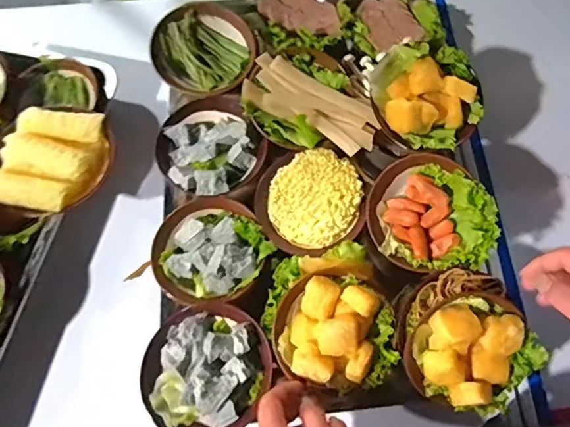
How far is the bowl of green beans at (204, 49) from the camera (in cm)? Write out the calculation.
Edges: (150, 49), (258, 49)
Real size ≈ 14.6 cm
Size in the image = 258 − 150 = 108 px
Focal length ≈ 490 px
Depth = focal length × real size ÷ size in the image = 490 × 14.6 ÷ 108 = 66.2 cm
